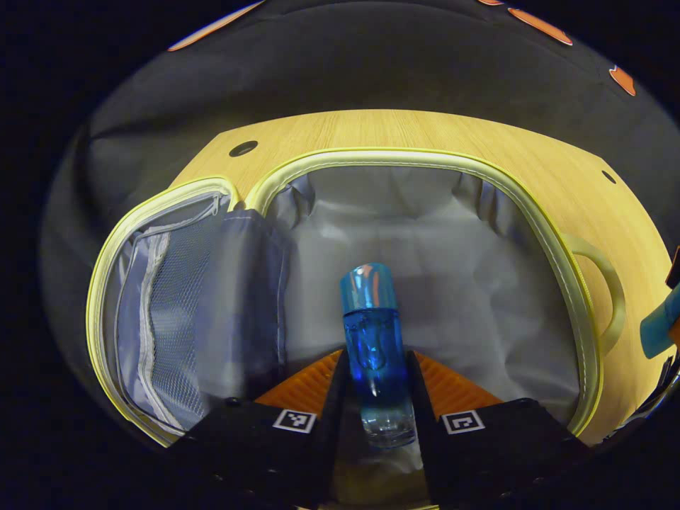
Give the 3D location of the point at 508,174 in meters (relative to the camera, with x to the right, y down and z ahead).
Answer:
(0.140, -0.081, 0.143)

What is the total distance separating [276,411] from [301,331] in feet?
0.327

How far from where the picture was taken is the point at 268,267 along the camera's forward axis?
15.9 centimetres

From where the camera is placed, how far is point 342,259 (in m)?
0.198

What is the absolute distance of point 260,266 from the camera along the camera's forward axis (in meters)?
0.146

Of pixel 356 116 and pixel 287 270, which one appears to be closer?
pixel 287 270

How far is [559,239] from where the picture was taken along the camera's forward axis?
0.325 feet

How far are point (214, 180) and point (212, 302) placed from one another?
142mm

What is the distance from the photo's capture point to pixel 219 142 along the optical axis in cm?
41.1

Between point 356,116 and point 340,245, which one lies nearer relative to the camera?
point 340,245

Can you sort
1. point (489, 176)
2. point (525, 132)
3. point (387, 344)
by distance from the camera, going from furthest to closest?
point (525, 132) → point (489, 176) → point (387, 344)

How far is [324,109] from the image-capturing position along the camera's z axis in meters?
0.385

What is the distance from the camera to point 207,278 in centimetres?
12.9

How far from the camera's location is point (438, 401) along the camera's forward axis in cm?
7.0

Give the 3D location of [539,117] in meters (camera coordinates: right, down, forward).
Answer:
(0.431, -0.378, 0.266)

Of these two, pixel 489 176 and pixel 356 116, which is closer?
pixel 489 176

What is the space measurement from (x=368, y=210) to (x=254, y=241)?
0.121m

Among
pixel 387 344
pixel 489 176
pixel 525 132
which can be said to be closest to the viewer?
pixel 387 344

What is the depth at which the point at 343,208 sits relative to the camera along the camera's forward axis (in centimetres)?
22.2

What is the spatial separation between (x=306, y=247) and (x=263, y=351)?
0.378ft

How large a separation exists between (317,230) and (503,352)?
207 mm

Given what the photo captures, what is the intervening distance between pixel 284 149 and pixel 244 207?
0.252 metres

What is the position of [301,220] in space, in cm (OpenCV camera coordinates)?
(-3.9, -3.8, 21.9)
